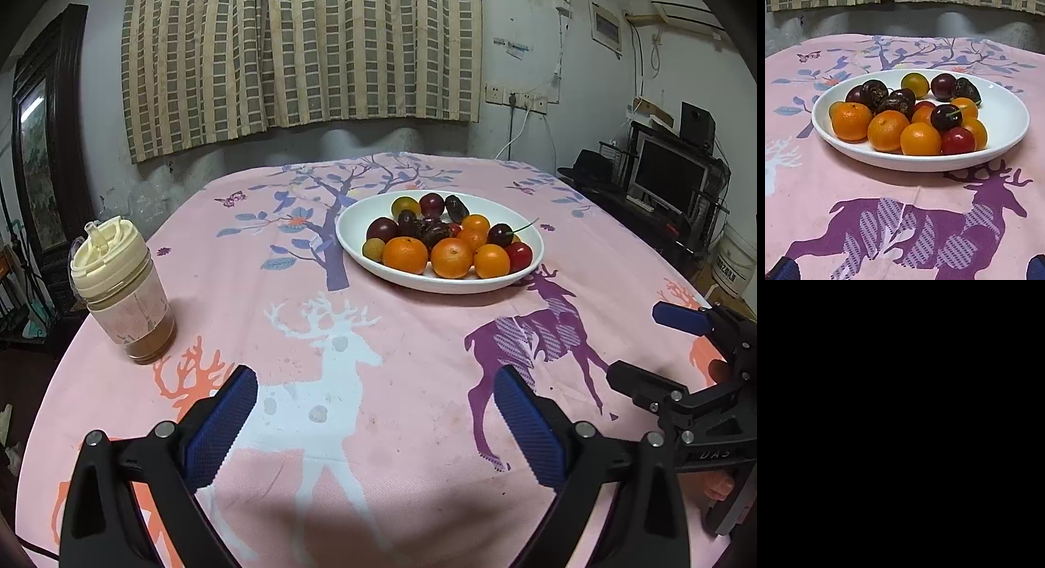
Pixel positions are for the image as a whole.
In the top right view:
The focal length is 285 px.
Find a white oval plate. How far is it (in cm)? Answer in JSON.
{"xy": [1009, 109], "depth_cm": 34.4}
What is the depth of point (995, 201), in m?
0.241
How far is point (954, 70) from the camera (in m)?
0.494
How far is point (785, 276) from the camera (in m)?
0.097
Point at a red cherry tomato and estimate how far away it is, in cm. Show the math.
Location: (958, 140)
Opposite edges: (942, 142), (974, 138)
Size in pixels = sqrt((974 - 942)**2 + (142 - 138)**2) = 32 px
True size ~ 2.9 cm
Distance = focal length * true size / size in pixels = 285 * 2.9 / 32 = 25.8 cm
